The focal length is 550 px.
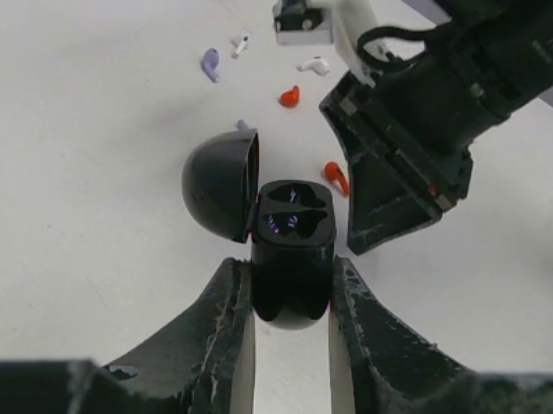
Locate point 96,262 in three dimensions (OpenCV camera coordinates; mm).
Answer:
(-107, 33, 327)

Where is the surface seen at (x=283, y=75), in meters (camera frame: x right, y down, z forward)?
(0.007, -0.127, 0.522)

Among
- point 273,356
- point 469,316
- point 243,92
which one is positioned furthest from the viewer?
point 243,92

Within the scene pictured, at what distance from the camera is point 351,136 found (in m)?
0.322

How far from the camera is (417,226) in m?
0.339

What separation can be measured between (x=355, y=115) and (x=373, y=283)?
0.139 metres

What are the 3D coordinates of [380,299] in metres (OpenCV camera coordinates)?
(0.074, 0.066, 0.383)

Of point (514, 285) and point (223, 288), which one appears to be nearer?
point (223, 288)

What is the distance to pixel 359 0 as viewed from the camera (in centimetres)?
31.1

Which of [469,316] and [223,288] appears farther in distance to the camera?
[469,316]

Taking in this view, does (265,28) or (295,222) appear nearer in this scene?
(295,222)

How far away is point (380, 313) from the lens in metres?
0.101

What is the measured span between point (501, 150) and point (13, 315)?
19.22 inches

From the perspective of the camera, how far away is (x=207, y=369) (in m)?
0.076

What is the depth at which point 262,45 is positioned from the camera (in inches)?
21.43

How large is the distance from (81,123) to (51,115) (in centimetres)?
2.0

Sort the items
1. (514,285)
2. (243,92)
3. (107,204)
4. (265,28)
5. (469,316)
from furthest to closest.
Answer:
(265,28) → (243,92) → (514,285) → (469,316) → (107,204)

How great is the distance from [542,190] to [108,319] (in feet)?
1.470

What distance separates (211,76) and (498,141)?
319mm

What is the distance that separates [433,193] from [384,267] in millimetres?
104

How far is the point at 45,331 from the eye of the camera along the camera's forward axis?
0.953ft

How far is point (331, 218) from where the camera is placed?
12.8 centimetres

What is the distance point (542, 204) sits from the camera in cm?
53.4
